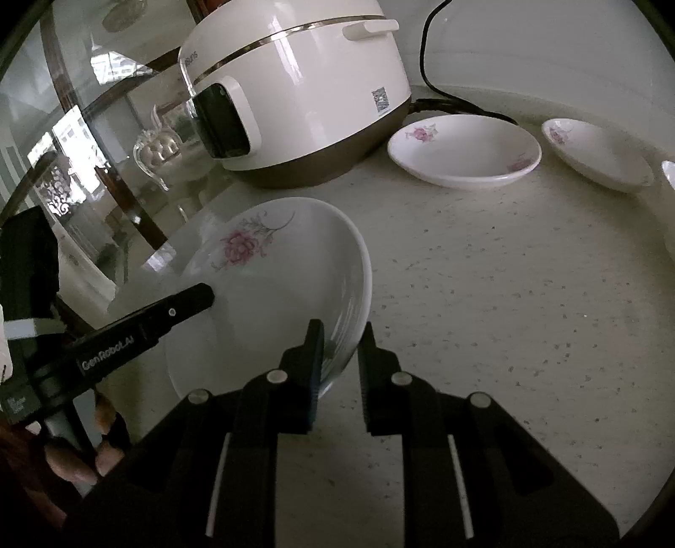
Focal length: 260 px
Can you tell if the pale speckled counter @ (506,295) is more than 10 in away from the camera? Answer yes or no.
no

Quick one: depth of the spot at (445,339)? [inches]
4.8

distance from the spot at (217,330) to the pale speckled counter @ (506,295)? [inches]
7.3

